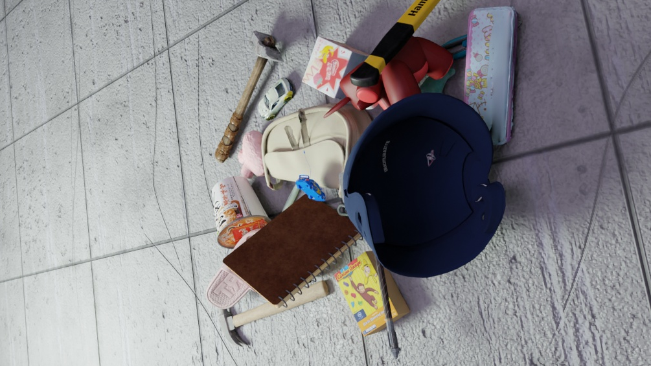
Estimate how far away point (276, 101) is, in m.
1.256
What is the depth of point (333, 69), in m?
1.085
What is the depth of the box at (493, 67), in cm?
93.4
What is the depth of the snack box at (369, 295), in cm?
108.6
